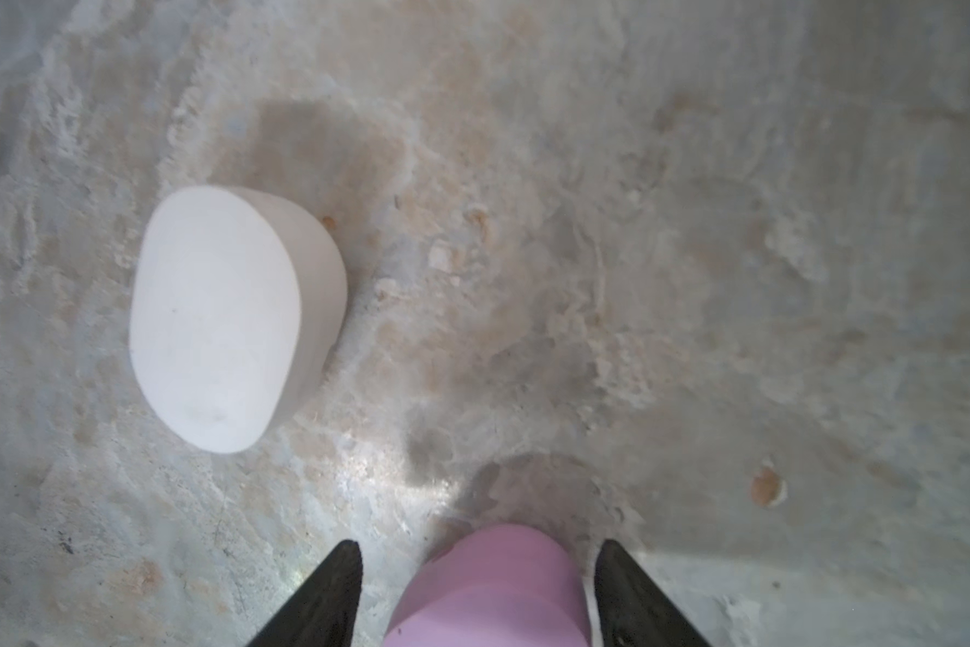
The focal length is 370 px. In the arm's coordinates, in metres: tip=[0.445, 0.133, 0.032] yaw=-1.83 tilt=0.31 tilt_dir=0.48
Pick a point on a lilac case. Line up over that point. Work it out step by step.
Lilac case: pixel (493, 589)
Going straight down, the gripper lands at: (475, 556)
Gap right in the picture ≈ 0.006 m
Gap up in the picture ≈ 0.004 m
Picture right, in the arm's axes = (cos(yaw), sin(yaw)) = (cos(-1.83), sin(-1.83)) = (-0.256, -0.967)
Picture up, in the arm's axes = (-sin(yaw), cos(yaw)) = (0.967, -0.256)
Move = gap right × picture right + gap up × picture up = 0.006 × (-0.256, -0.967) + 0.004 × (0.967, -0.256) = (0.002, -0.007) m
New position = tip + move = (0.445, 0.133) + (0.002, -0.007) = (0.447, 0.126) m
Distance to move = √(0.002² + (-0.007)²) = 0.007 m
Lined up before the move (within 0.02 m)? 0.007 < 0.02, so yes
